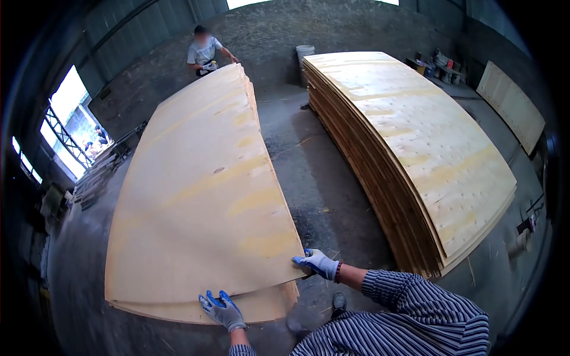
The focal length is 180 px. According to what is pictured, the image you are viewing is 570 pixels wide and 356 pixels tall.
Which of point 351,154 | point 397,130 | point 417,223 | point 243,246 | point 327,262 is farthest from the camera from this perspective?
point 351,154

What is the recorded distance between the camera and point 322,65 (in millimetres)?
1595

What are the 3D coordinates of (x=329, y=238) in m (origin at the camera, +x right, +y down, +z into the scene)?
(0.386, 0.486, 1.371)

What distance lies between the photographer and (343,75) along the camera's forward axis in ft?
4.63

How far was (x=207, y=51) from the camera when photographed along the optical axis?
5.692 feet

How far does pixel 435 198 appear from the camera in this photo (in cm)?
65.7

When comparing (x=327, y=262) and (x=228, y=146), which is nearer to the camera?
(x=327, y=262)

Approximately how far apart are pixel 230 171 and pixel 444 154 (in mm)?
1240

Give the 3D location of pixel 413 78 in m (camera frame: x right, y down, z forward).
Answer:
(1.319, -0.991, 1.248)

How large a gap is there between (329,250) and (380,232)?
0.44 meters

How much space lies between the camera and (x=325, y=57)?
1.67 m

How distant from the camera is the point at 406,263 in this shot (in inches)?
34.69

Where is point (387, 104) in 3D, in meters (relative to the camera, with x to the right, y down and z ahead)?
(0.793, -0.550, 1.104)

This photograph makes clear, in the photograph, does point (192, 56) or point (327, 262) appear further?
point (192, 56)

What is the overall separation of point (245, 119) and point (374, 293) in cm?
98.1

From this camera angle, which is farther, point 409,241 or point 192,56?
point 192,56

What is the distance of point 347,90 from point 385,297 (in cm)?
140.0

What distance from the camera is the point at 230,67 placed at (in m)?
1.82

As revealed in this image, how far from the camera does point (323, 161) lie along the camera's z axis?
6.306 feet

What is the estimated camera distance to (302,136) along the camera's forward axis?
2.12 metres

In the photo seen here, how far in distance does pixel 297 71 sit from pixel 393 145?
2.48 m

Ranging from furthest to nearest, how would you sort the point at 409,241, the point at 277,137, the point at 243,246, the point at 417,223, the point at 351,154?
the point at 277,137, the point at 351,154, the point at 409,241, the point at 417,223, the point at 243,246

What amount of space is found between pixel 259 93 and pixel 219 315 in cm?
322.5
